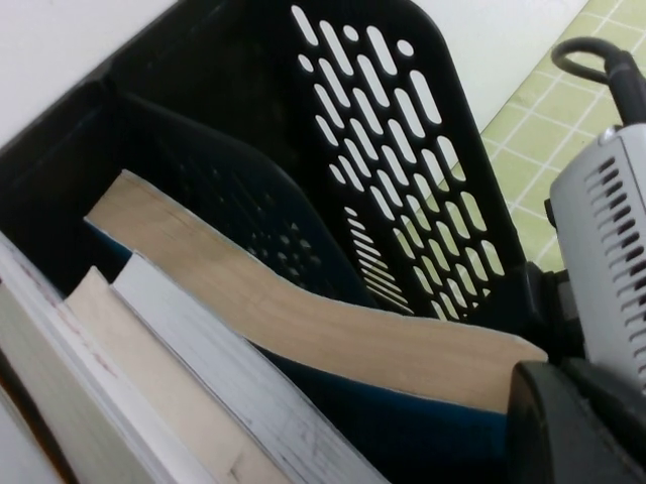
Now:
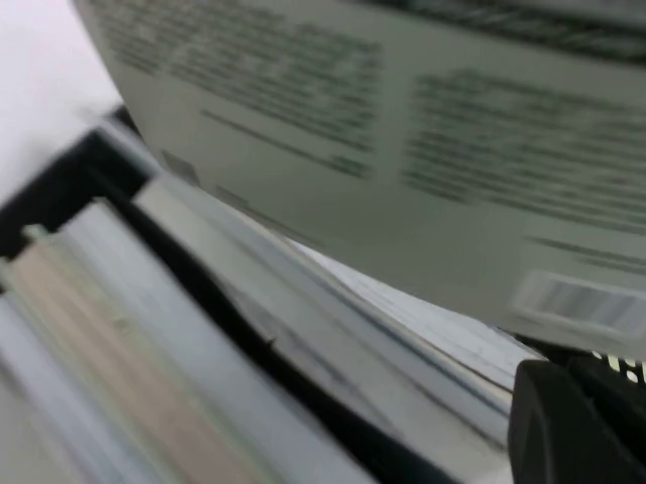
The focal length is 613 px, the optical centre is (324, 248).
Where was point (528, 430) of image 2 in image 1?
on the gripper
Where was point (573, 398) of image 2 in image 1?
on the gripper
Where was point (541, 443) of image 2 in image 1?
on the gripper
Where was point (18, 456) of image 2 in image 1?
out of view
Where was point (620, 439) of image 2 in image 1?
on the gripper
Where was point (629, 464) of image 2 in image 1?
on the gripper
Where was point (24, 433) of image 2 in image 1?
out of view
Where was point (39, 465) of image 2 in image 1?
out of view
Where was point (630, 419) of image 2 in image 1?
on the gripper
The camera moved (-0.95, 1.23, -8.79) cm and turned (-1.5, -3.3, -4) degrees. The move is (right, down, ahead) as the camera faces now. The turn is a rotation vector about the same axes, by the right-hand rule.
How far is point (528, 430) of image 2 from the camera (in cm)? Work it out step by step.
In image 1: it moves with the camera, so can't triangulate
Depth by eye ≈ 10.6 cm
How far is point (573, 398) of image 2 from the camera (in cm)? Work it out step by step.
In image 1: it moves with the camera, so can't triangulate
Depth by eye ≈ 9.6 cm
